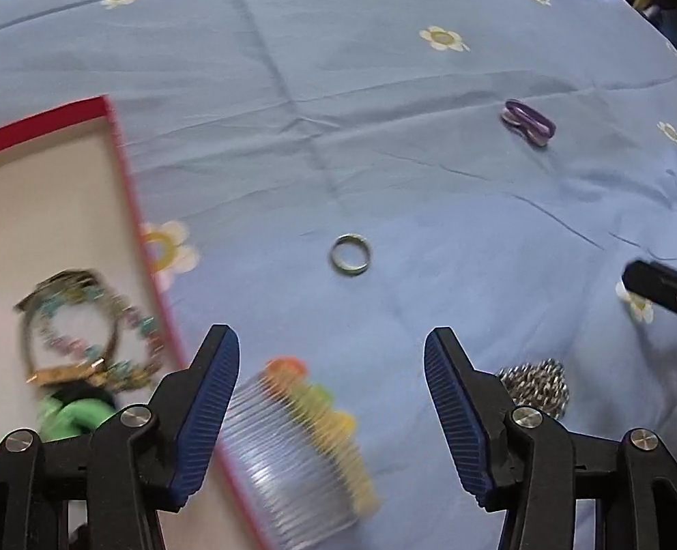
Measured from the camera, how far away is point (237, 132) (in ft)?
0.87

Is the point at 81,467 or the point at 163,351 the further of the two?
the point at 163,351

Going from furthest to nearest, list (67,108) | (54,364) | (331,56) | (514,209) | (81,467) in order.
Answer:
(331,56) → (514,209) → (67,108) → (54,364) → (81,467)

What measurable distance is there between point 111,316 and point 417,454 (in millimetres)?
168

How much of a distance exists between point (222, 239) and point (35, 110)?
193 millimetres

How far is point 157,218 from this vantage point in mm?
228

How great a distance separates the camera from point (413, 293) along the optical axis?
238 millimetres

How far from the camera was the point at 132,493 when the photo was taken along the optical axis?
5.8 cm

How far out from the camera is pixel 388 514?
0.18 metres

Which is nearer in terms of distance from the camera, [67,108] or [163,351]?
[163,351]

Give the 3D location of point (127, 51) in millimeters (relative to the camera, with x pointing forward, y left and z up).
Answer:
(281, 175, 180)

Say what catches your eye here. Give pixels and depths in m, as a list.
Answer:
- hair comb [306,452]: 0.187 m

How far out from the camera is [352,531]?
17.2 centimetres

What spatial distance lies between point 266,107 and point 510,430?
0.879 feet

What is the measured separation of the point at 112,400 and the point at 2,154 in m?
0.20

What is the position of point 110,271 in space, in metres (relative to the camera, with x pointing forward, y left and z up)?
(0.208, 0.125, 0.000)

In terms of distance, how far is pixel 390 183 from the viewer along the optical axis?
27.2 cm

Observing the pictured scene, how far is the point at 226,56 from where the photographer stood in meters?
0.30
